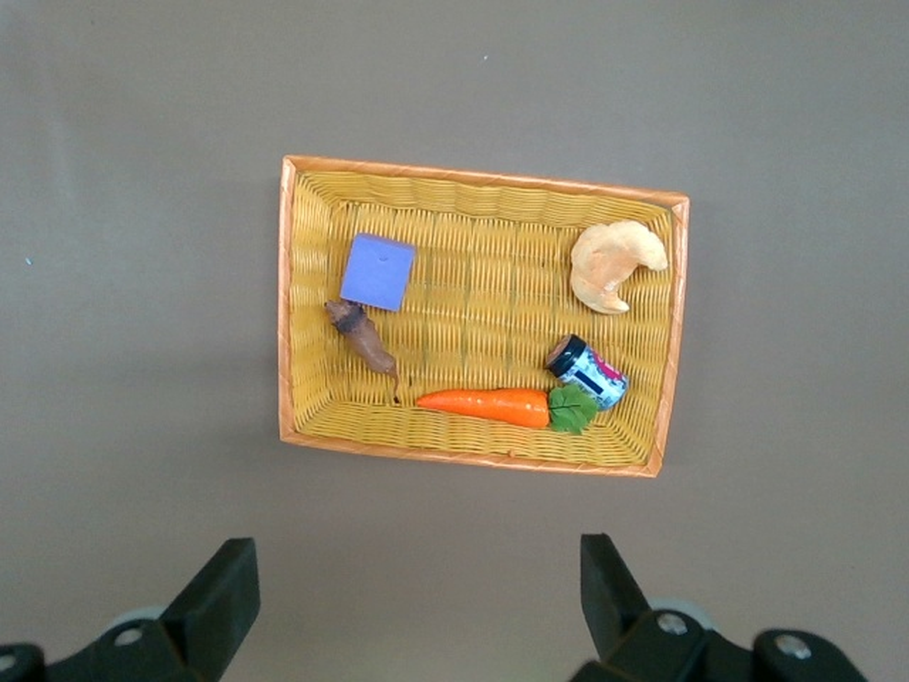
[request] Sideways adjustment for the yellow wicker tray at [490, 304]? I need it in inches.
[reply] 2.0 in right
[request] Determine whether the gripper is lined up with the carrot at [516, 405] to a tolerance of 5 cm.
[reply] no
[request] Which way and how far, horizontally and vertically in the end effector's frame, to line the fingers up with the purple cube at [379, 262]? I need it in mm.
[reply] 60 mm left, 95 mm up
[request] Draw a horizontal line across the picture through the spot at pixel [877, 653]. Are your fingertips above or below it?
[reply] above
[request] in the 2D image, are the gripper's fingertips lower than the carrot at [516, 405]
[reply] yes
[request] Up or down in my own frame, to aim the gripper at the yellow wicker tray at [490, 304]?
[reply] up
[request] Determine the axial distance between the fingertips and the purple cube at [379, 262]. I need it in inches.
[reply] 14.9 in
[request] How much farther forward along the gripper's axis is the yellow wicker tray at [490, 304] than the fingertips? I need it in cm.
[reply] 44.1 cm
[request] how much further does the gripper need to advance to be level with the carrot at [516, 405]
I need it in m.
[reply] 0.416 m
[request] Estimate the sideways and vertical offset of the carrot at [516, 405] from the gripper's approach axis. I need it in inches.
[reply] 3.0 in right, 2.2 in down
